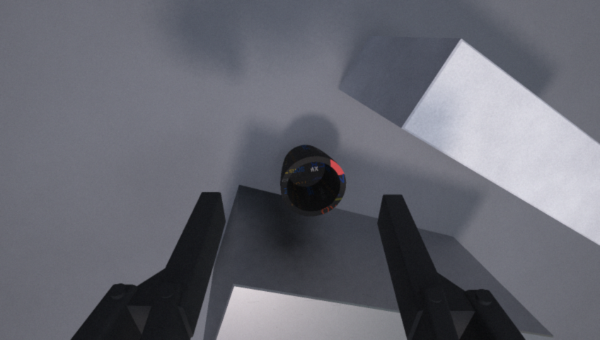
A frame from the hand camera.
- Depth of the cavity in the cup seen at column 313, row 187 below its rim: 3 cm
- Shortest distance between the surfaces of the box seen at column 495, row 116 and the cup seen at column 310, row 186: 4 cm
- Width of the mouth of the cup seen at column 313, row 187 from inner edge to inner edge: 4 cm
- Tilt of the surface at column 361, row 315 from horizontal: 0°
